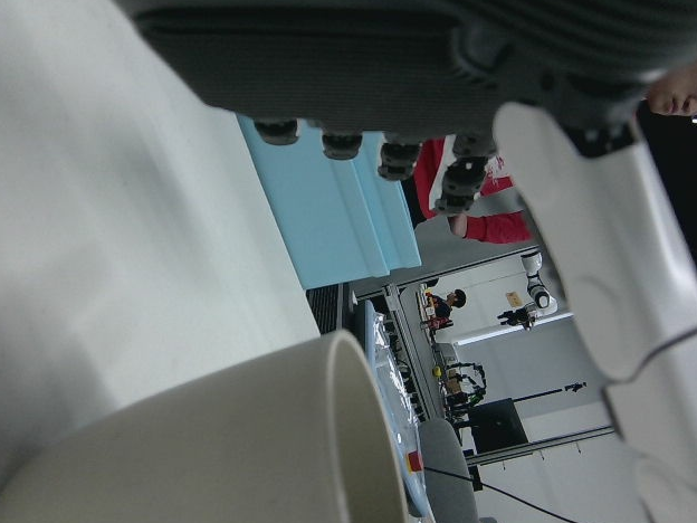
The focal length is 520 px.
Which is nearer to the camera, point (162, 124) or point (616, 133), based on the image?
point (616, 133)

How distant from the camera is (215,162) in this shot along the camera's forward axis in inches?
14.79

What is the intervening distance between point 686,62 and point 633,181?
0.016m

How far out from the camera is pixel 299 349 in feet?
0.473

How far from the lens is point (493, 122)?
0.091 m

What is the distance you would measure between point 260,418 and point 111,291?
5.04 inches

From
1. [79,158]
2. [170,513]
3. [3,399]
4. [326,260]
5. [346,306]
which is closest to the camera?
[170,513]

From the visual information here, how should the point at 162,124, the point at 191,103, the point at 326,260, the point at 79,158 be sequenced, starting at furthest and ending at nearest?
1. the point at 326,260
2. the point at 191,103
3. the point at 162,124
4. the point at 79,158

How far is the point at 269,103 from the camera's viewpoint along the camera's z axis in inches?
3.50

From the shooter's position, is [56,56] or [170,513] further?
[56,56]

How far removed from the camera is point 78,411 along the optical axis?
0.608 feet

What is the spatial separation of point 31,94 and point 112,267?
2.98 inches

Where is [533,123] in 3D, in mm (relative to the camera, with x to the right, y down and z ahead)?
(28, -21, 78)

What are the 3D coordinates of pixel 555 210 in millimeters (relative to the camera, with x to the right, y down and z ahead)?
(31, -8, 78)

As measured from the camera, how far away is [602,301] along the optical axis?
0.076 meters

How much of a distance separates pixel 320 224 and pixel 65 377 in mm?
315

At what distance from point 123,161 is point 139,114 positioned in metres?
0.042

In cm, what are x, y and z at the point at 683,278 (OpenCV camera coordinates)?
(4.7, 0.2, 7.3)

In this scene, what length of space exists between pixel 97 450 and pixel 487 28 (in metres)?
0.136

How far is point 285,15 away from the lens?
0.242ft

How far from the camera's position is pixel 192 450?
124mm

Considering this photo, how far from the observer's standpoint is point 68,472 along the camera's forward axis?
135 millimetres
